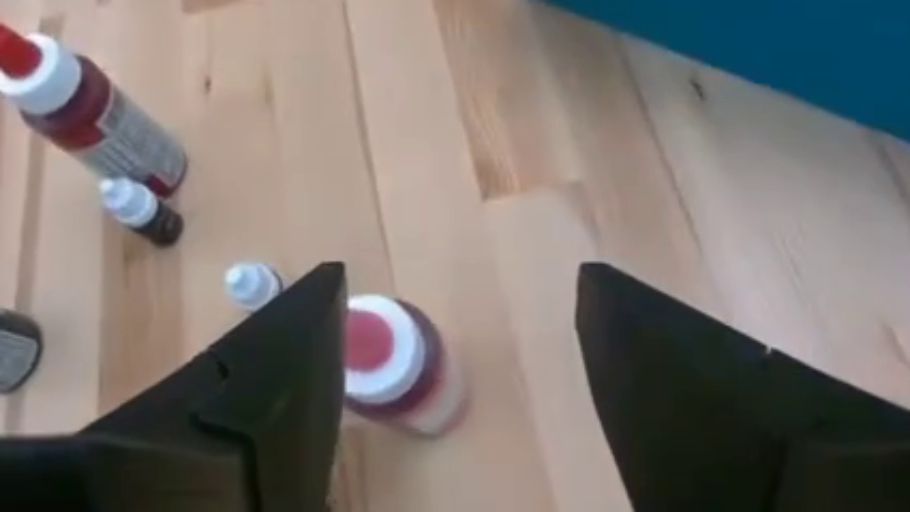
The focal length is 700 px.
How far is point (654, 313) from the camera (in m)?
0.085
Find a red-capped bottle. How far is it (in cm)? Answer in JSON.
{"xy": [78, 110], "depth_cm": 26.4}
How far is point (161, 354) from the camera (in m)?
0.297
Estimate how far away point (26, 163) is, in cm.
35.6
